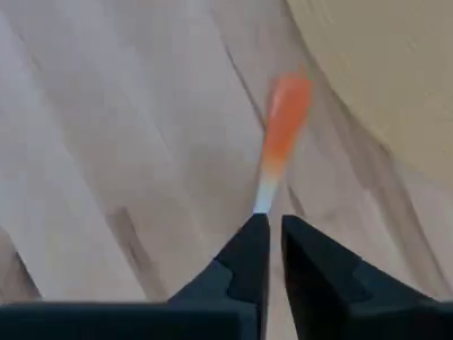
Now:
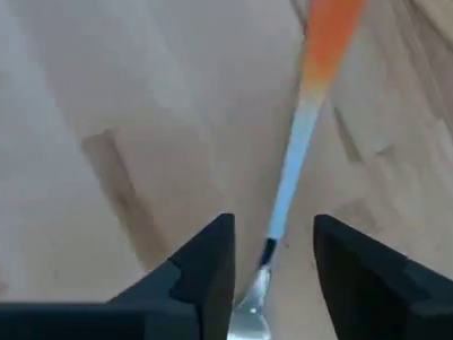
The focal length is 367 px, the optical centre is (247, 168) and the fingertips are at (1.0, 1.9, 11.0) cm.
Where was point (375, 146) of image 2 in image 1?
[319, 211]
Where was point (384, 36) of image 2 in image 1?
[322, 131]
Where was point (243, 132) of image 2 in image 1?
[221, 204]
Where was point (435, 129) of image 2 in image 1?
[364, 198]
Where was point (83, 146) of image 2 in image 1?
[107, 220]
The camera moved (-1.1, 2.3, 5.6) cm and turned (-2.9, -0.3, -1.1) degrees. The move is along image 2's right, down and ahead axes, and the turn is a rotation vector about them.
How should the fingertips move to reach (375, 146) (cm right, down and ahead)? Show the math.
In image 1: (319, 211)
Lens distortion: small
Corrected for the turn = (319, 211) rotated by (2.9, 0.3, 1.1) degrees = (320, 194)
Disparity in x = 320 − 375 = -55 px
Pixels from centre = 320 − 247 = 73 px
Depth = (focal length × move right − pixels from centre × move ahead) ÷ disparity = (367 × (-1.1) − 73 × 5.6) ÷ (-55) = (-403.7 − 408.8) ÷ (-55) = -812.5 ÷ (-55) = 14.8 cm
Right of the camera = (x − centre x) × depth ÷ focal length = (375 − 247) × 14.8 ÷ 367 = 5.2 cm
Down from the camera = (y − centre y) × depth ÷ focal length = (146 − 168) × 14.8 ÷ 367 = -0.9 cm
From the fingertips = (right, down, depth) − fingertips = (5.2, -0.9, 14.8) − (1.0, 1.9, 11.0) = (4.2, -2.8, 3.8) cm
Between the fingers? no
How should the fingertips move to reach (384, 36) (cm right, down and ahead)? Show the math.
In image 1: (322, 131)
Lens distortion: small
Corrected for the turn = (322, 131) rotated by (2.9, 0.3, 1.1) degrees = (325, 114)
Disparity in y = 114 − 36 = 78 px
Pixels from centre = 114 − 168 = -54 px
Depth = (focal length × move down − pixels from centre × move ahead) ÷ disparity = (367 × 2.3 − (-54) × 5.6) ÷ 78 = (844.1 − (-302.4)) ÷ 78 = 1146.5 ÷ 78 = 14.7 cm
Right of the camera = (x − centre x) × depth ÷ focal length = (384 − 247) × 14.7 ÷ 367 = 5.5 cm
Down from the camera = (y − centre y) × depth ÷ focal length = (36 − 168) × 14.7 ÷ 367 = -5.3 cm
From the fingertips = (right, down, depth) − fingertips = (5.5, -5.3, 14.7) − (1.0, 1.9, 11.0) = (4.5, -7.2, 3.7) cm
Between the fingers? no
